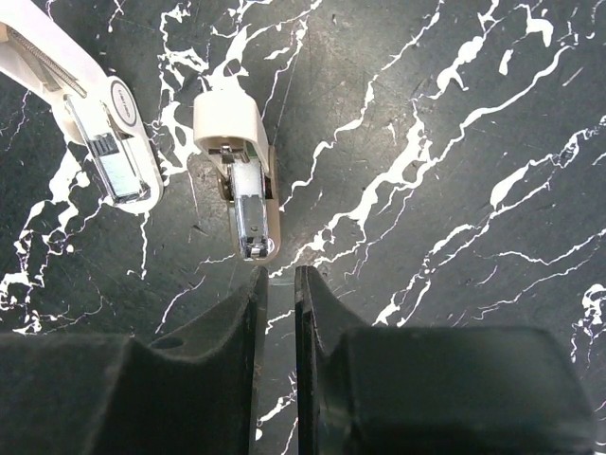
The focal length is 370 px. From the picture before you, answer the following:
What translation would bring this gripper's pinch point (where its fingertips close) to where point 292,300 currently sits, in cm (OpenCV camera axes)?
(0.1, 2.5, 7.9)

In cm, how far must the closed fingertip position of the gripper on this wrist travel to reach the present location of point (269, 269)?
7.3

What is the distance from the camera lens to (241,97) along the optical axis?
123 millimetres

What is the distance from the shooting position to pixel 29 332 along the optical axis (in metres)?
0.23

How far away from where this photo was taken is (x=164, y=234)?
0.21m

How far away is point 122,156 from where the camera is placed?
17.7cm

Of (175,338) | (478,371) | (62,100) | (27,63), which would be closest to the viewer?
(478,371)

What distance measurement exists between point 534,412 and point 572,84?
0.705 feet

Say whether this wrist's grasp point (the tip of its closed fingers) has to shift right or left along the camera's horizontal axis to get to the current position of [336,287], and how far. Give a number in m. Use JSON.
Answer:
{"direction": "right", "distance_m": 0.028}

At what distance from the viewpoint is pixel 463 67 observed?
182 mm

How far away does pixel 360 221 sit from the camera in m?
0.21

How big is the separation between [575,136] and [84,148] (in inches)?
10.19

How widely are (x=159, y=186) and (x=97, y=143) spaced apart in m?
0.04

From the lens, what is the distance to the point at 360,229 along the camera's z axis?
0.21m

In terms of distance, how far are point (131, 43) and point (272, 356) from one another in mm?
195

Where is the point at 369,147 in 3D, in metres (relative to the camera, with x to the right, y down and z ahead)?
(0.035, -0.044, 0.196)

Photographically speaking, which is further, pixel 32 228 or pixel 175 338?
pixel 32 228

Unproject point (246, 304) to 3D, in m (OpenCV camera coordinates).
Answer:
(-0.015, 0.019, 0.098)

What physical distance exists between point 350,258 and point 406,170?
5.9 centimetres

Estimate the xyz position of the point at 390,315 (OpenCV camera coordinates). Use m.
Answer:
(0.055, 0.053, 0.235)

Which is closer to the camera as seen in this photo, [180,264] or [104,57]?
[104,57]

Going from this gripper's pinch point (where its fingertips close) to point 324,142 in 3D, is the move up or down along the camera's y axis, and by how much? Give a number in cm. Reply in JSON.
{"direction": "up", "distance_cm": 6.3}

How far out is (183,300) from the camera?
0.23 m

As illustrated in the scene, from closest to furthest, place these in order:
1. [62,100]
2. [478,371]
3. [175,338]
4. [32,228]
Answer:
1. [478,371]
2. [175,338]
3. [62,100]
4. [32,228]

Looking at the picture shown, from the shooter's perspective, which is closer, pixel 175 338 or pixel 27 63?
pixel 175 338

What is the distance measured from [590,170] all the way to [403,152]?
4.16 inches

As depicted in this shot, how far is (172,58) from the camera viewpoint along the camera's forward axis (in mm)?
177
